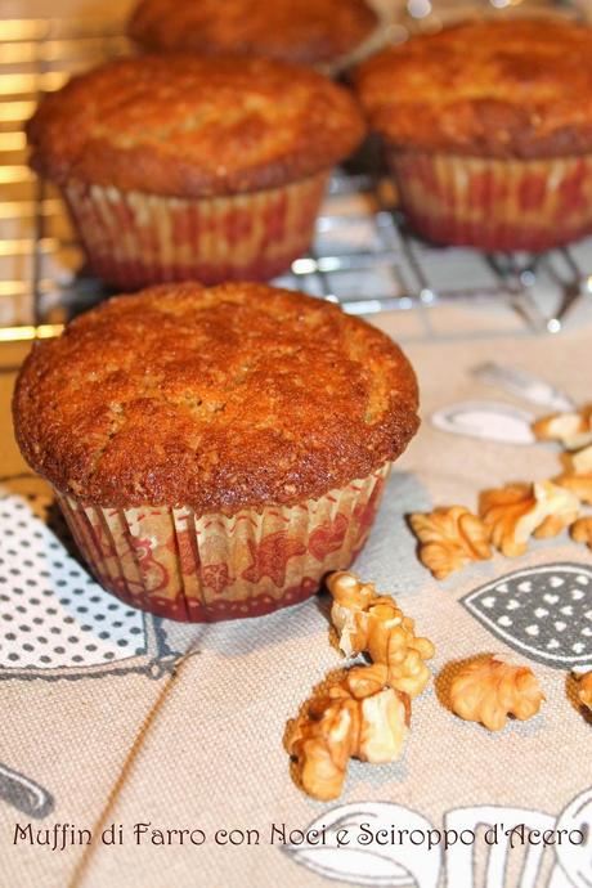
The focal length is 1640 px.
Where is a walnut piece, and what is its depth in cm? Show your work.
Location: (348, 730)
Opposite edges: (300, 776), (391, 687)
Size in pixels = sqrt((391 - 300)^2 + (776 - 687)^2) = 127 px
Actual size ≈ 2.4 cm
Distance = focal length * actual size / size in pixels = 1640 * 2.4 / 127 = 31.0 cm
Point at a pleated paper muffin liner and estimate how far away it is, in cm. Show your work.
Location: (223, 551)
Opposite edges: (89, 564), (367, 536)
Size in pixels = sqrt((367 - 89)^2 + (564 - 536)^2) = 279 px
Actual size ≈ 5.7 cm
Distance = focal length * actual size / size in pixels = 1640 * 5.7 / 279 = 33.5 cm
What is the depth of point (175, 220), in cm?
42.3
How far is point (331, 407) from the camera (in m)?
0.330
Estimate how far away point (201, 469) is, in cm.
31.7
